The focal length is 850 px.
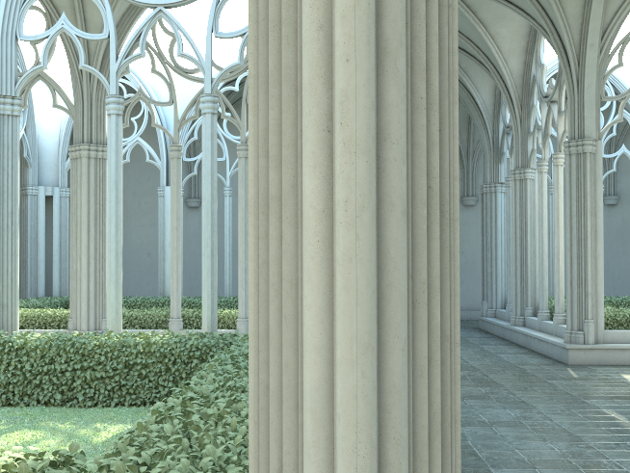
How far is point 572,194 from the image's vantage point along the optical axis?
15811 millimetres

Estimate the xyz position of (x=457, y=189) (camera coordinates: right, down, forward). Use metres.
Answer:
(0.47, -0.16, 2.86)

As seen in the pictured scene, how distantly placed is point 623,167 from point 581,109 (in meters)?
13.8

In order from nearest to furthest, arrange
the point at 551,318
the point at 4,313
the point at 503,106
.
the point at 4,313 < the point at 551,318 < the point at 503,106

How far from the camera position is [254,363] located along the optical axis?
284 centimetres

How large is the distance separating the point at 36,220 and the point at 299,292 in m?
22.6

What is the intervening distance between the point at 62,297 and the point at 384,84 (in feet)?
74.3

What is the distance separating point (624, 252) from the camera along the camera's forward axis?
28419 mm

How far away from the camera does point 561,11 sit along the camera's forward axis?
1543 cm

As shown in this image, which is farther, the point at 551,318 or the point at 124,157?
the point at 124,157

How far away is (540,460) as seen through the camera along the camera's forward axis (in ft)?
25.6

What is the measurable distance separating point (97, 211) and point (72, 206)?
1.69 ft

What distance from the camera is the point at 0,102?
37.1 ft

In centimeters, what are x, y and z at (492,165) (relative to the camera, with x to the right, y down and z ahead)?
(490, -197, 2381)

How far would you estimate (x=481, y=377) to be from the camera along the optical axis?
44.9 feet

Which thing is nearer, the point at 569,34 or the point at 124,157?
the point at 569,34

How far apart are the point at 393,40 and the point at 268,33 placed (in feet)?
1.46

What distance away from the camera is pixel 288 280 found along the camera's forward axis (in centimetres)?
275

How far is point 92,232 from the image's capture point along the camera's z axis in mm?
15825

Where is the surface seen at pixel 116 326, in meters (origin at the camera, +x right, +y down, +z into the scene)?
(-2.65, 1.19, 11.29)

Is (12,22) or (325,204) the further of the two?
(12,22)

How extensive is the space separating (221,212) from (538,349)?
13806mm

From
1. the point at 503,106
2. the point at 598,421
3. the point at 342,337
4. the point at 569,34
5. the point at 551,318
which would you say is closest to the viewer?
the point at 342,337
